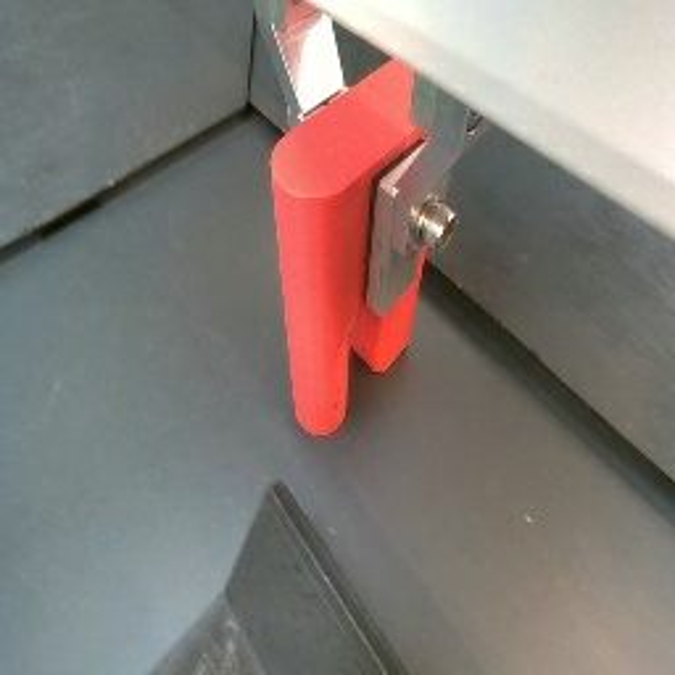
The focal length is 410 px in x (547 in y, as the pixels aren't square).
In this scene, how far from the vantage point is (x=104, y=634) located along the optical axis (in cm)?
14.8

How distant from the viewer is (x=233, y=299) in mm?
223

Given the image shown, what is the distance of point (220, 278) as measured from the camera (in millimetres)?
231

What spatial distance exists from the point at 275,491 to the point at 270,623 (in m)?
0.033

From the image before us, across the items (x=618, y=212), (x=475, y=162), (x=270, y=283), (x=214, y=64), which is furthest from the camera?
(x=214, y=64)

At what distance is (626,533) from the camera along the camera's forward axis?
0.160m

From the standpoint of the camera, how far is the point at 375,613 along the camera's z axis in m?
0.149

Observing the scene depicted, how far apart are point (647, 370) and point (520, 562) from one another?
7.7cm

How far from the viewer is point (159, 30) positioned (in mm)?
269

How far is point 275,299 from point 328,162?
113 mm

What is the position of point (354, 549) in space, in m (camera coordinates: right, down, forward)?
(0.010, 0.061, 0.160)

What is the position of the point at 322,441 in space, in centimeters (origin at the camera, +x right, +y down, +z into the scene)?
(-0.3, 3.3, 18.2)

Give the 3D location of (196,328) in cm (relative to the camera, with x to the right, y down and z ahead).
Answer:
(-6.9, -0.5, 21.5)

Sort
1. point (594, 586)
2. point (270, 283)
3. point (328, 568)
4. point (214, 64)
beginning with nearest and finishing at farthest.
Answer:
point (328, 568), point (594, 586), point (270, 283), point (214, 64)

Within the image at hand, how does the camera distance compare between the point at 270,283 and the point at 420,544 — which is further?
the point at 270,283

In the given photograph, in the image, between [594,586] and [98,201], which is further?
[98,201]

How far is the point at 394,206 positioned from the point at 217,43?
232mm

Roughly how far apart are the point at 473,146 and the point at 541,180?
0.118ft

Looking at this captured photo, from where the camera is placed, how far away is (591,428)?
18.1 cm

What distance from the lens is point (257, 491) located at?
0.565ft

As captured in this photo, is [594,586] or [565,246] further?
[565,246]

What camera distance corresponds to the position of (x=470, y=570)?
15.5 cm

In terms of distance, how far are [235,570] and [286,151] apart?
106mm
